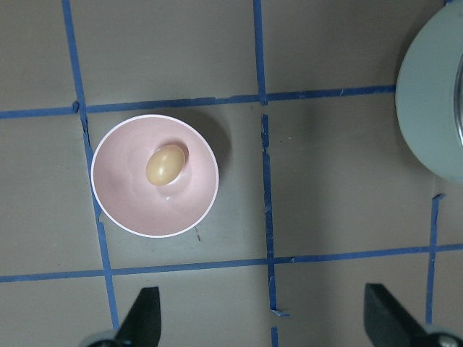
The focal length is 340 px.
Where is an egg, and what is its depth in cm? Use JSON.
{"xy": [164, 165], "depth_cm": 42.9}
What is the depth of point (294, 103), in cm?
44.7
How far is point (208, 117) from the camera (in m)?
0.450
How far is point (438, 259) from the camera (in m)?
0.499
